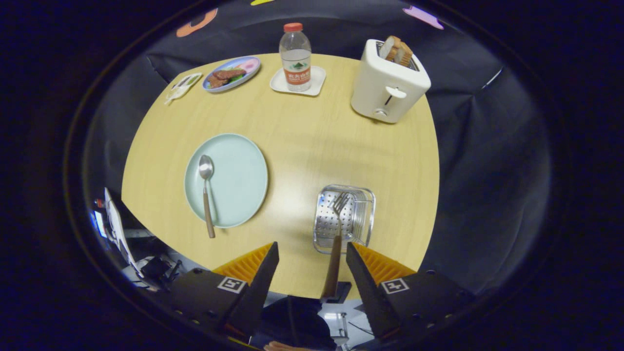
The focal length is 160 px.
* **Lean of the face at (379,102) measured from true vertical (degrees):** 1°
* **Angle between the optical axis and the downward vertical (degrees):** 11°
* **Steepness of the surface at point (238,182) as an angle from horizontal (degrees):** 2°
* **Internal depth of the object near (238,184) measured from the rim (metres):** 0.020 metres
